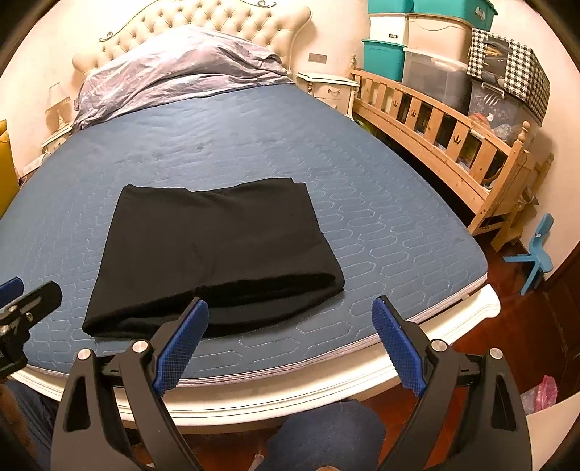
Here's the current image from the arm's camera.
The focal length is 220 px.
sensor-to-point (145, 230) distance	11.0in
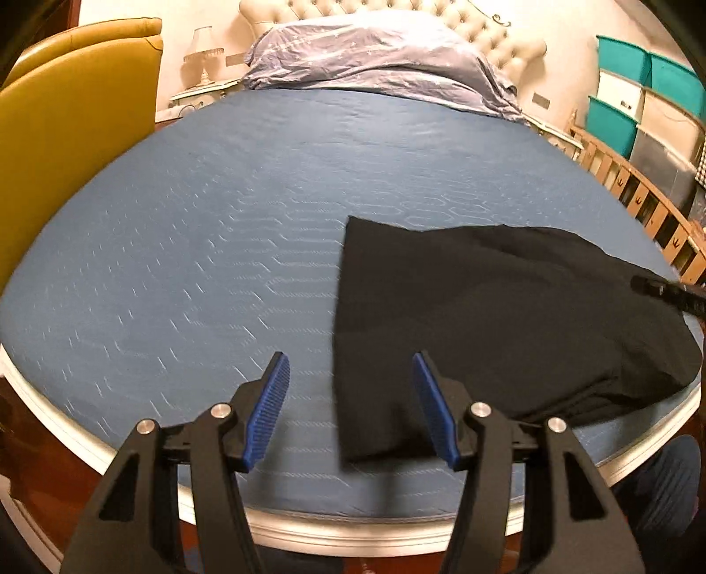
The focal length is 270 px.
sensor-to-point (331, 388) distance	6.2in
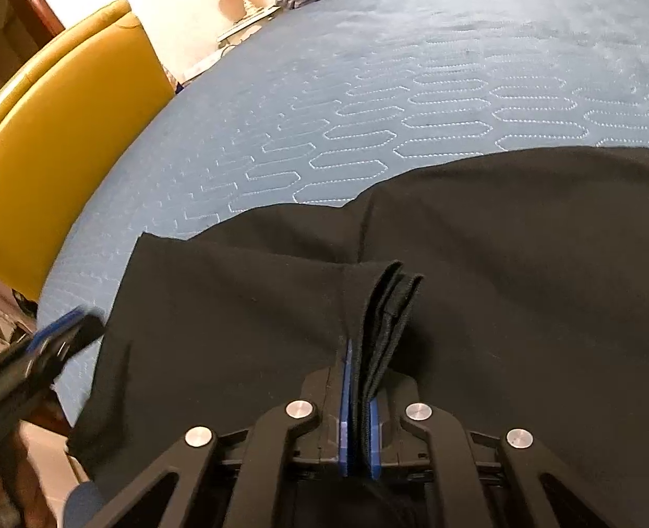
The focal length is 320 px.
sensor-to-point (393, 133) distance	8.6in
